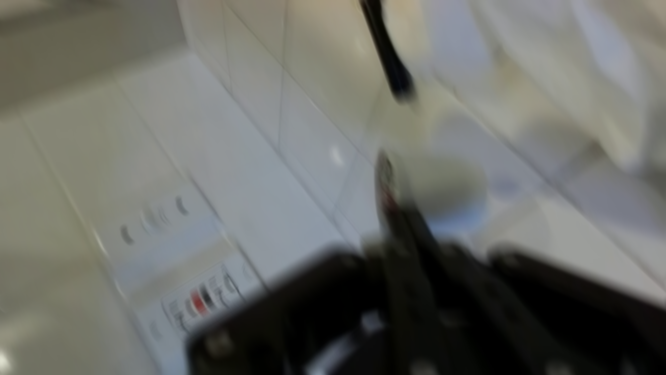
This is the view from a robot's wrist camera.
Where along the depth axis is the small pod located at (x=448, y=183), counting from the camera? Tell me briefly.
Maybe 7 inches.
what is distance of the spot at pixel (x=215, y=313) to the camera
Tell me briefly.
Roughly 15 inches from the viewpoint.
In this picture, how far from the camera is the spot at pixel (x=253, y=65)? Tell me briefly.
Roughly 16 inches from the viewpoint.
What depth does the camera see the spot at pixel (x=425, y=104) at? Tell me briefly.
Roughly 9 inches.
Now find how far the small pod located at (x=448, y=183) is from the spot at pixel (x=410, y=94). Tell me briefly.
~3 inches
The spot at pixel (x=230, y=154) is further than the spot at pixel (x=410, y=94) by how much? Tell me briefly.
Something like 9 inches.
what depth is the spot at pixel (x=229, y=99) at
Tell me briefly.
20 inches, roughly.
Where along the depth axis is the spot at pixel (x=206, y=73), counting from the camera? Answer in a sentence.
That's 21 inches.
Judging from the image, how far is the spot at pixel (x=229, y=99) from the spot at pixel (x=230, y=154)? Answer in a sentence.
It's about 3 inches.
